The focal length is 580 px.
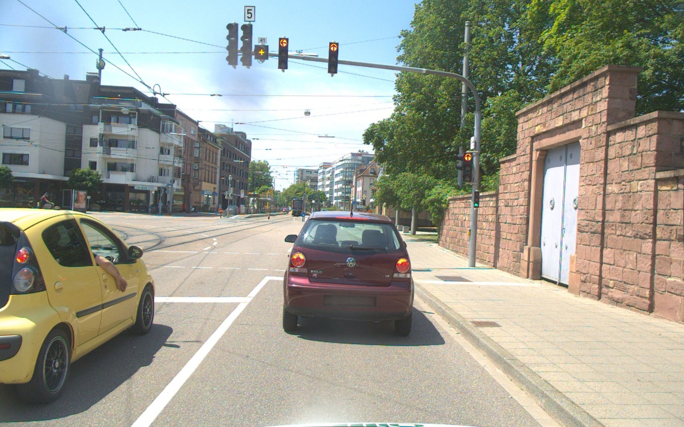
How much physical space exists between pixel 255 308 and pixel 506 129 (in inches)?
614

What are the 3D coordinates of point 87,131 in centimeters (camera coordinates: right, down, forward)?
(-3237, -936, 7149)

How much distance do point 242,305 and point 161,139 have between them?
7279 centimetres

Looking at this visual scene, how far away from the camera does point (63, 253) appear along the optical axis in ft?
16.3

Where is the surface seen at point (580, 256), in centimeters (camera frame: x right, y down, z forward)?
(435, 82, 1074)

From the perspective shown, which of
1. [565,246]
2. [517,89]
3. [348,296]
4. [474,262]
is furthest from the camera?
[517,89]

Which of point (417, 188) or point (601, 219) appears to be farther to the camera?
point (417, 188)

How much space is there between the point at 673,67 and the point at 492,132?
7.09 metres

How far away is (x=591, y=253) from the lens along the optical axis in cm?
1030

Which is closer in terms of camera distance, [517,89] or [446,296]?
[446,296]

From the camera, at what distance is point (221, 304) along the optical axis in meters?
8.78

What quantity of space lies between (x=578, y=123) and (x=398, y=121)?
16490mm

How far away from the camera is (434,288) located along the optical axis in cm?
1096

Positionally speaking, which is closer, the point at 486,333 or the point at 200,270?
the point at 486,333

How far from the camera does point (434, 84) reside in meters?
25.8

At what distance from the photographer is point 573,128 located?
11.5 metres

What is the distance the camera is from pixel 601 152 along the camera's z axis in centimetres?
1007

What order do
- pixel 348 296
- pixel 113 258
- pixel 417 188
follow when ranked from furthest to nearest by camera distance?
pixel 417 188
pixel 348 296
pixel 113 258

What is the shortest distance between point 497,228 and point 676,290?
863 centimetres

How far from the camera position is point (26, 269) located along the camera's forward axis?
4.27 metres

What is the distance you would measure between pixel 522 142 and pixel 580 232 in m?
4.06

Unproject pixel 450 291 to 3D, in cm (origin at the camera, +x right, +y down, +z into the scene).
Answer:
(189, 143, 1054)

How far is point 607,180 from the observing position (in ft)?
32.3
